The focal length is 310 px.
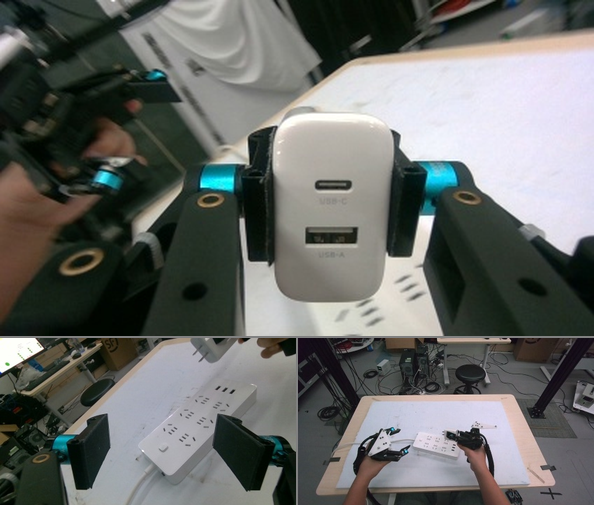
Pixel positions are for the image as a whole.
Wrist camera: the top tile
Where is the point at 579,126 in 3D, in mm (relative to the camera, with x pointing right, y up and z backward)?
(214, 32, -228)

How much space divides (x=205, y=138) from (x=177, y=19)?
79.6 centimetres

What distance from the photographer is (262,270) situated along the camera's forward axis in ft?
0.896

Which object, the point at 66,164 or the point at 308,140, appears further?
the point at 66,164

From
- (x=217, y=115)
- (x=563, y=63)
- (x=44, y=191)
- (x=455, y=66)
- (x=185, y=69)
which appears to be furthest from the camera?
(x=217, y=115)

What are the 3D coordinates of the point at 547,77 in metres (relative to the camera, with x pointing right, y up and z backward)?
(0.245, 0.089, -0.294)

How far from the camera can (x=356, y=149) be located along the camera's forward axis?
8.6 centimetres

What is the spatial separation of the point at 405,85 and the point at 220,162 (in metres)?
0.333

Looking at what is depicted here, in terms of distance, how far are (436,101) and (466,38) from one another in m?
2.021

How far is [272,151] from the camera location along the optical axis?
0.094 meters

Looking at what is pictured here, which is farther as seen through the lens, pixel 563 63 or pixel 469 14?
pixel 469 14

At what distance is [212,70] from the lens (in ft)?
6.707

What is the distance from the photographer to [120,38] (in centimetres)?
183.8

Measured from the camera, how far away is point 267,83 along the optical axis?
7.105 feet

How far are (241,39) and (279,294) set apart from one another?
80.10 inches

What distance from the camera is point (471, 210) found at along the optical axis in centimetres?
7.2

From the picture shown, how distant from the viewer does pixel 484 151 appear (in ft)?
0.838
